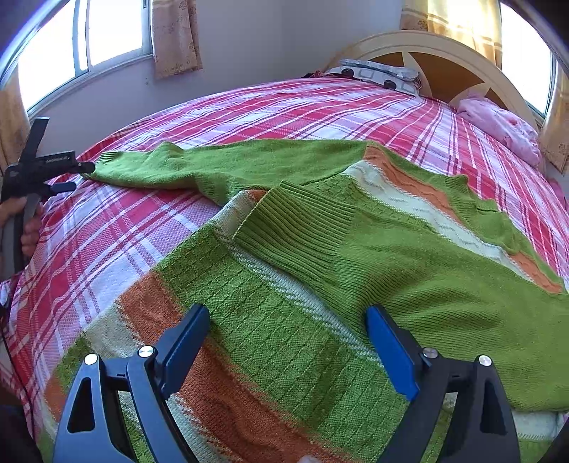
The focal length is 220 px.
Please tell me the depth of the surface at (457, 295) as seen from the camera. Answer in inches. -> 4.1 in
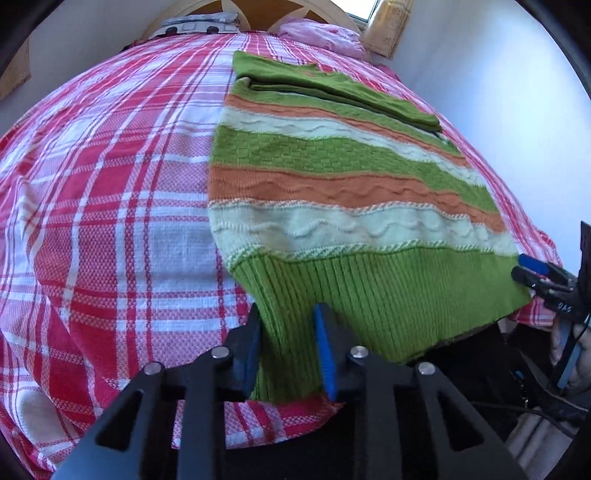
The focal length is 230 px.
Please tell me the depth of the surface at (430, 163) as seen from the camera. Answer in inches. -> 8.7 in
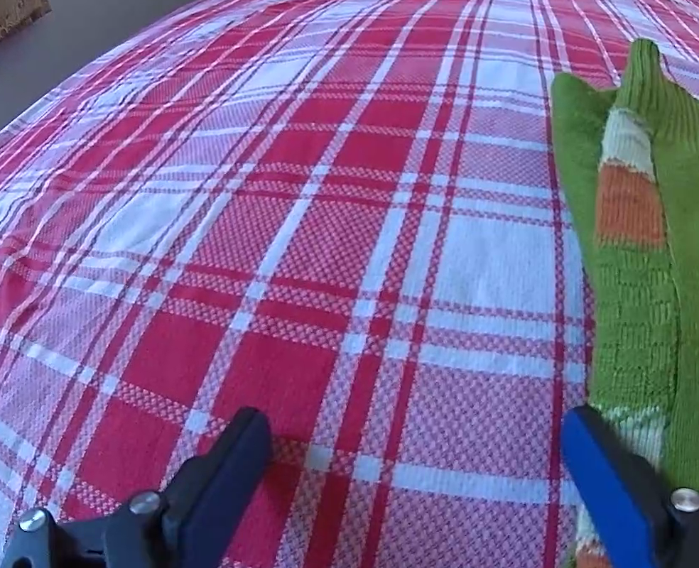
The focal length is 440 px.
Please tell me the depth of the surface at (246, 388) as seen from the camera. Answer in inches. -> 5.1 in
